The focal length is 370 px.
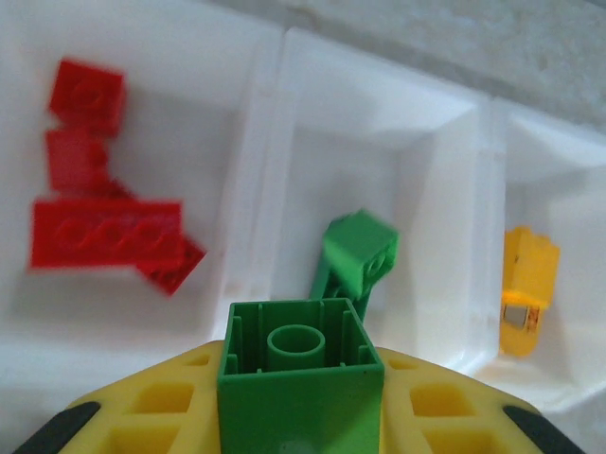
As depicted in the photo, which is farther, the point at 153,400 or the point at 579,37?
the point at 579,37

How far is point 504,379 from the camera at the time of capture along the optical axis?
0.232m

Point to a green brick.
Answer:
[301, 371]

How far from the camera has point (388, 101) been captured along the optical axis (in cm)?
20.8

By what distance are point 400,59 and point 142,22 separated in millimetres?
197

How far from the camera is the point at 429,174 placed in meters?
0.234

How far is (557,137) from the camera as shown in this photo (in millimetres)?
224

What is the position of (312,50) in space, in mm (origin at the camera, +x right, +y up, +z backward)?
(8, 86, -177)

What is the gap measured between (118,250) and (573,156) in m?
0.281

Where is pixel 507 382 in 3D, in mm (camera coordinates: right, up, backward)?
(131, -95, -229)

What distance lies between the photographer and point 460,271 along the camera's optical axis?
19.4cm

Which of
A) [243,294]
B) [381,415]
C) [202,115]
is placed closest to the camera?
[381,415]

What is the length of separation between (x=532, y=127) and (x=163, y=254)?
8.53 inches

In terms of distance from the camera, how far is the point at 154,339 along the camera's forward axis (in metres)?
0.213

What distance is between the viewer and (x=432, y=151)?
0.770ft

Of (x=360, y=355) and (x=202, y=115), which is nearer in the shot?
(x=360, y=355)

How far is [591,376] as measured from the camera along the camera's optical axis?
0.774 feet

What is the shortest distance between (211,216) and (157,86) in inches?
3.26
